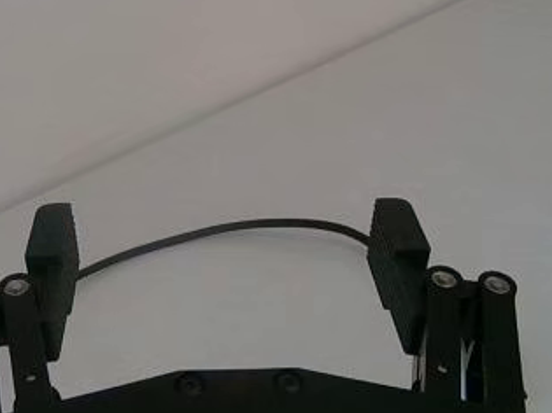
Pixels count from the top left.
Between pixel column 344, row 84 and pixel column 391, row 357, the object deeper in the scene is pixel column 344, row 84.
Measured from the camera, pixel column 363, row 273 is 14.5 in away.
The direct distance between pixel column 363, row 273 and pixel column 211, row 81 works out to 9.1 in.
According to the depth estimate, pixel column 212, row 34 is 20.3 in from the camera.
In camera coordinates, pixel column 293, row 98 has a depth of 20.9 in.
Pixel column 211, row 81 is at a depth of 21.0 in.
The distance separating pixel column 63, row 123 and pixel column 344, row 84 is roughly 8.5 in.
